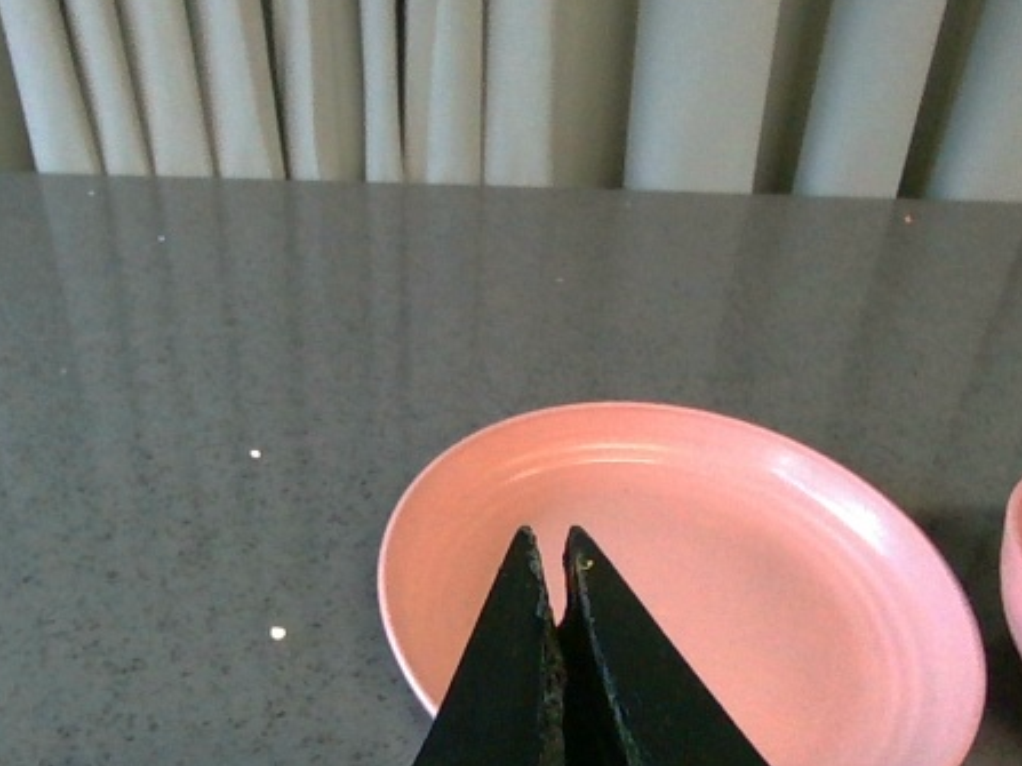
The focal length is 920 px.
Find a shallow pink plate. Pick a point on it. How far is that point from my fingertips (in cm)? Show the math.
Where the fingertips would meet: pixel (529, 541), depth ≈ 10.2 cm
Shallow pink plate: pixel (794, 586), depth ≈ 32.8 cm
Forward = object depth - fingertip depth = 32.8 - 10.2 = 22.6 cm
Right of the fingertips ≈ 11.6 cm
Down from the fingertips ≈ 6.4 cm
Total distance = √(forward² + right² + down²) = √(22.6² + 11.6² + 6.4²) = 26.2 cm
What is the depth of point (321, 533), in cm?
35.6
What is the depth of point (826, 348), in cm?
49.3
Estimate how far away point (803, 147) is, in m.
0.679
